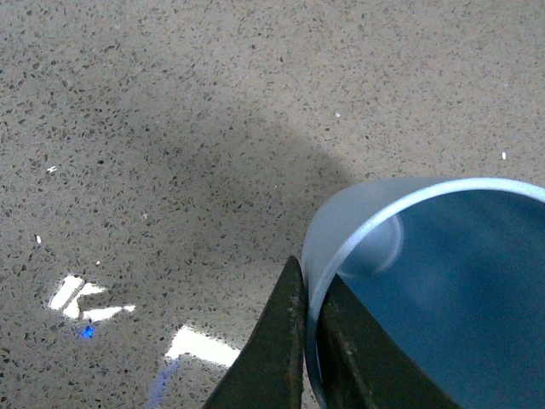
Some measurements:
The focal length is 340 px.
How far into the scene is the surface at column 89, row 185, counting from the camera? About 0.17 metres.
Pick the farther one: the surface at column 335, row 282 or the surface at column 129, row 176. The surface at column 129, row 176.
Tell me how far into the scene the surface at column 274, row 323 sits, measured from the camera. About 0.07 metres.
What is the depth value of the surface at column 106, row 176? About 0.17 metres.
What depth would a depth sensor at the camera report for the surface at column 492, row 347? About 0.12 metres.
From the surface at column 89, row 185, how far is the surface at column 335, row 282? About 0.14 metres.
